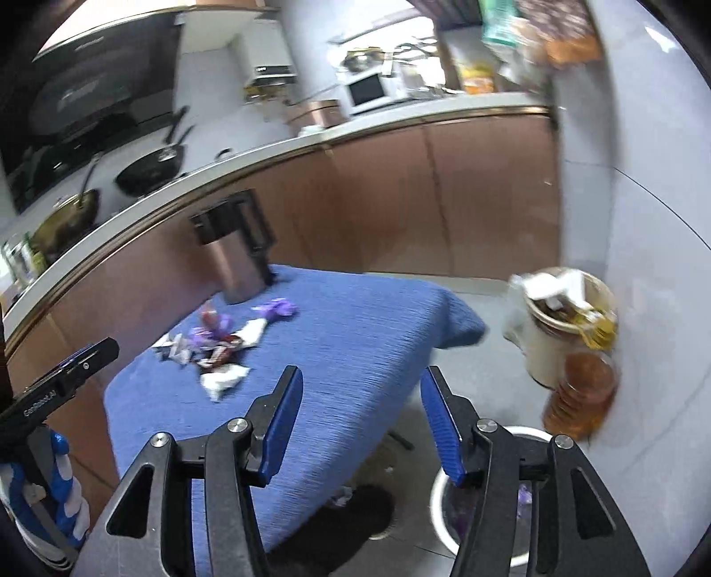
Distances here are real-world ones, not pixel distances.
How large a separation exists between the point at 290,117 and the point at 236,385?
4.927 feet

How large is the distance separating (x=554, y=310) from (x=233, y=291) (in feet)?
2.691

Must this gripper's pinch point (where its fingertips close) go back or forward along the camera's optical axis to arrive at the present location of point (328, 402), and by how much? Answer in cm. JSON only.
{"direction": "forward", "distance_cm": 17.1}

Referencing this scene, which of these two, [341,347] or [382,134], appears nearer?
[341,347]

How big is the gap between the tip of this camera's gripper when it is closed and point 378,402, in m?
0.192

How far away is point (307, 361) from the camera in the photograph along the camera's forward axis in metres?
0.372

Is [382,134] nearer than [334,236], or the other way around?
[382,134]

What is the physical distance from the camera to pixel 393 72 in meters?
0.995

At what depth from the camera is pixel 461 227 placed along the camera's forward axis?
96.0cm

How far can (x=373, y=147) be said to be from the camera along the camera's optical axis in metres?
0.943

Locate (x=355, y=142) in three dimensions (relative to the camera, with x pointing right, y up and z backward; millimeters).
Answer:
(-24, 640, -964)

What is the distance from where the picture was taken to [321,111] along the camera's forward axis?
1194mm

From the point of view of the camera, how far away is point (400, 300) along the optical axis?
1.418 ft

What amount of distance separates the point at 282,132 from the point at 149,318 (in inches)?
55.47

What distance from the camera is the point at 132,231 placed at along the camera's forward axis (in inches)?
19.71

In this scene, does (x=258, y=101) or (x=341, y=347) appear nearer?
(x=341, y=347)

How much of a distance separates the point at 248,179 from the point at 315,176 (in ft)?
1.057

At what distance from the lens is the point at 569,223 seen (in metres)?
0.586

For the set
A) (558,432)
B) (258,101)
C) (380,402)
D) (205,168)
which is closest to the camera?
(380,402)

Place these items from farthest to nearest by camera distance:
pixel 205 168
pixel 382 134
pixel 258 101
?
pixel 258 101 > pixel 382 134 > pixel 205 168

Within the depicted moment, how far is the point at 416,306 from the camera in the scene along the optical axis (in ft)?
1.333

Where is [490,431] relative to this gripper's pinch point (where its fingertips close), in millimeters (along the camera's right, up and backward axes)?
(39, -4, 57)

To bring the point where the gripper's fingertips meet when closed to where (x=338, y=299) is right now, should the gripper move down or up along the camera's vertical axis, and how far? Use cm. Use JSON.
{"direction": "up", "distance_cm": 4.1}

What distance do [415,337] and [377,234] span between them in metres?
0.890

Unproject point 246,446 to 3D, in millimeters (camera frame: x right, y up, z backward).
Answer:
(-34, -43, -68)

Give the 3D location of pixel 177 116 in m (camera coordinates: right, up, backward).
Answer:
(-0.549, 0.557, -0.539)

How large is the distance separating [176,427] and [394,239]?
1048 mm
